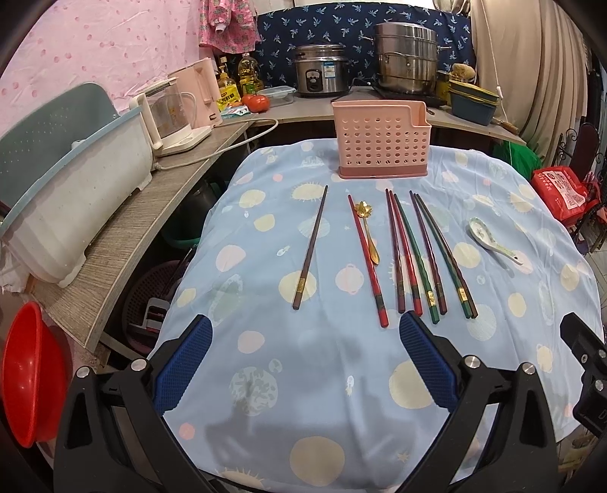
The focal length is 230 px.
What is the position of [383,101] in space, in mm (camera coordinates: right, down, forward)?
(156, -283, 374)

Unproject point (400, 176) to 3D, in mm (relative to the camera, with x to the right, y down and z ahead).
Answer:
(189, -136, 418)

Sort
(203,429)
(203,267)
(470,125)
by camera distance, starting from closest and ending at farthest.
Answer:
(203,429) → (203,267) → (470,125)

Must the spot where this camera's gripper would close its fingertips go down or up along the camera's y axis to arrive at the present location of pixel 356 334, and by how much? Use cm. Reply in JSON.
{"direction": "down", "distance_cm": 5.8}

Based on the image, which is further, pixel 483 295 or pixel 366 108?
pixel 366 108

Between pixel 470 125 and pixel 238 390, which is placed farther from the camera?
pixel 470 125

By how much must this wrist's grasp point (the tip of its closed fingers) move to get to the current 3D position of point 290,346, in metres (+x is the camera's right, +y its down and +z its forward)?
(-0.014, 0.069, 0.095)

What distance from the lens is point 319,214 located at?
1.188 ft

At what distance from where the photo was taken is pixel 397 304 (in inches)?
9.61

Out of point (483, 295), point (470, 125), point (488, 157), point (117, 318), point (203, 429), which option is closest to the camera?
point (203, 429)

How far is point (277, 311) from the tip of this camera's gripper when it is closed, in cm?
13.8

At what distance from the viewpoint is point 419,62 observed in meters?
0.61

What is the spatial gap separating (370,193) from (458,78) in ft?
3.13

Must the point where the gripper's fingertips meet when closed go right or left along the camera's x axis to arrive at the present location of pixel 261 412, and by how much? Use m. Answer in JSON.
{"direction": "left", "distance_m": 0.040}

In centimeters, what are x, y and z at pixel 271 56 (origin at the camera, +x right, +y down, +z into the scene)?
(-18.0, -104.9, 96.6)

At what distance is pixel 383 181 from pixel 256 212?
0.24m

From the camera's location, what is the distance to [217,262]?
0.32m

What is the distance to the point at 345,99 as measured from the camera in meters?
0.83

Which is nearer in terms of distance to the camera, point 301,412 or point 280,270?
point 301,412

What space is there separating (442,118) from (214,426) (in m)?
0.98

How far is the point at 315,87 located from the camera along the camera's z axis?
0.84 meters

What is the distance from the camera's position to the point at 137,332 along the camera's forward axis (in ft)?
1.49

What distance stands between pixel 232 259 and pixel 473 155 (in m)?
0.56

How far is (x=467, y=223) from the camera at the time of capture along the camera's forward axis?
31.1cm

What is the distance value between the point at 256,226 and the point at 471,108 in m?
0.88

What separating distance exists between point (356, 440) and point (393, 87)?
1068 millimetres

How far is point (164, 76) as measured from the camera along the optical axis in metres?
0.64
